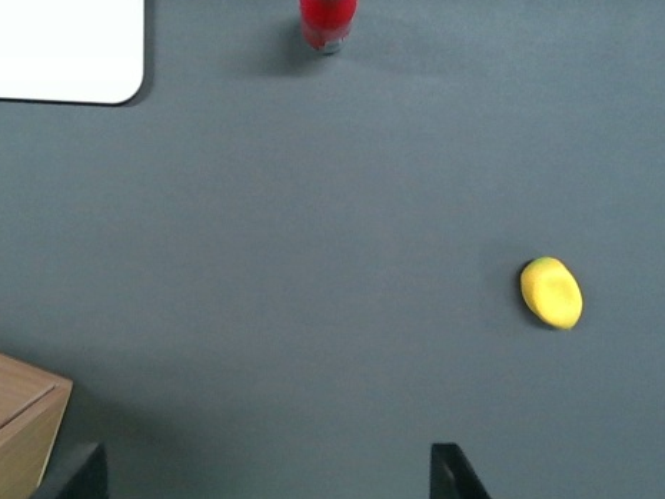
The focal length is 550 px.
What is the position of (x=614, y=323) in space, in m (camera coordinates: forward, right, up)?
(0.674, 0.335, -0.089)

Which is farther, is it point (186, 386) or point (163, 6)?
point (186, 386)

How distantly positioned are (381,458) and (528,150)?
407mm

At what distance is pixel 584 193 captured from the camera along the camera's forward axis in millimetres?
651

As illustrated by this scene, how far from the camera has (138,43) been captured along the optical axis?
0.596 metres

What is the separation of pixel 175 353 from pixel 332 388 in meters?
0.195

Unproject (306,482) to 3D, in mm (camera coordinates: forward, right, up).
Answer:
(682, -33, -293)

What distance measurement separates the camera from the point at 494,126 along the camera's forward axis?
2.083 feet

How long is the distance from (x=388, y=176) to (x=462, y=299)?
0.558 ft

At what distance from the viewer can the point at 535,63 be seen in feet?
2.060

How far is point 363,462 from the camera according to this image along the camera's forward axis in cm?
68.2

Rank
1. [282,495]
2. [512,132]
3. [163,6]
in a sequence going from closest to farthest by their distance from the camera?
[163,6] < [512,132] < [282,495]

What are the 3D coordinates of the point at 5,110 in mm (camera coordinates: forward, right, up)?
(599, -369, 157)

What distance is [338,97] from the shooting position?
0.621 meters

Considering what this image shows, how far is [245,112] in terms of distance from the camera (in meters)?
0.617

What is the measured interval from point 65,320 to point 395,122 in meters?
0.452

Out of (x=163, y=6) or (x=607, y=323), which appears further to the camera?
(x=607, y=323)

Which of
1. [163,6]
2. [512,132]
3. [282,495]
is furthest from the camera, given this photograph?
[282,495]

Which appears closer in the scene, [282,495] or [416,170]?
[416,170]

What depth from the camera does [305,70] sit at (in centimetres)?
61.5

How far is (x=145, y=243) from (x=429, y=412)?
39.8 centimetres

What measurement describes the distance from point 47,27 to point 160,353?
1.277 ft

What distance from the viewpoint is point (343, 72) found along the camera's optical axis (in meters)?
0.618
